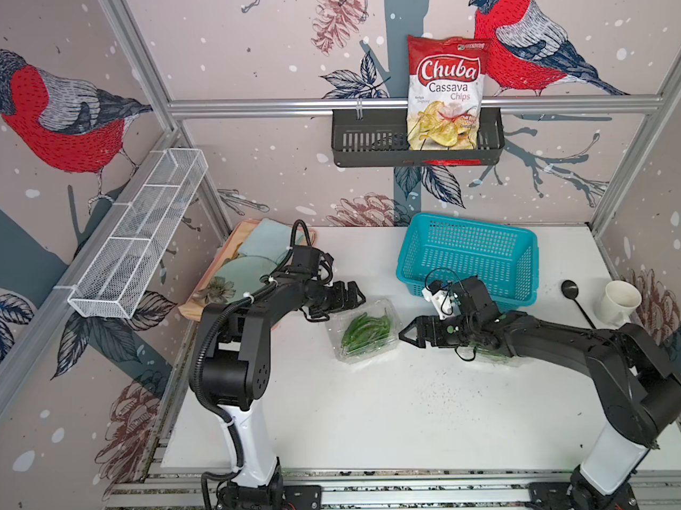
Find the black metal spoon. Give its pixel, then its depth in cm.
(568, 288), 105.4 cm
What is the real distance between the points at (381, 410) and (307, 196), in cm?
65.9
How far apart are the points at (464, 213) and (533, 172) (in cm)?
23.6
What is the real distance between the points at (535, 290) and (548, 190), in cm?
37.8
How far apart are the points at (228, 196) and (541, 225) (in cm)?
99.4
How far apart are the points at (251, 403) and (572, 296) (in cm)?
86.4
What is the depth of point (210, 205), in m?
1.152
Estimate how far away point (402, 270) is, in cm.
100.2
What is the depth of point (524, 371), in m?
0.919
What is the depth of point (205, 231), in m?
1.167
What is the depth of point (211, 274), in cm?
109.8
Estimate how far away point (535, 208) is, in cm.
123.0
